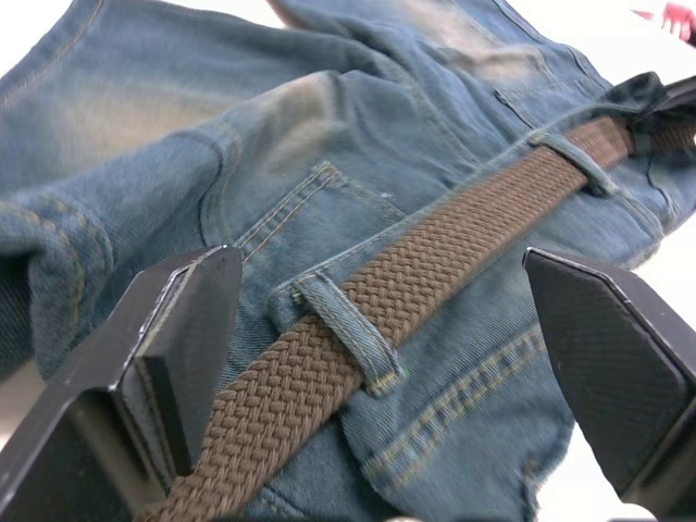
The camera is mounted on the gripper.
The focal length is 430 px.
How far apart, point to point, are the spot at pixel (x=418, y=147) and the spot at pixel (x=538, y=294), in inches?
6.6 in.
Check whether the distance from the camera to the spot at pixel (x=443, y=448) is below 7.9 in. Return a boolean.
True
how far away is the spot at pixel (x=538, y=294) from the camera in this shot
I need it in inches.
3.8 in.
